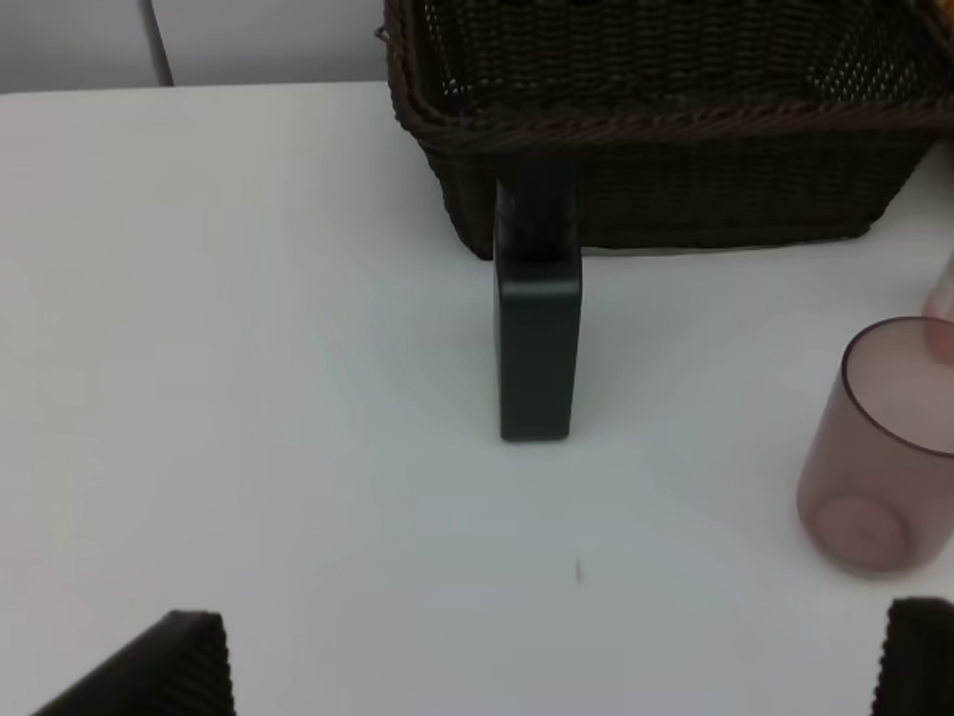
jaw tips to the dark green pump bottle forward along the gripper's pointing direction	27.8 centimeters
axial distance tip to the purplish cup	21.3 centimeters
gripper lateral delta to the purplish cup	right 13.6 centimeters
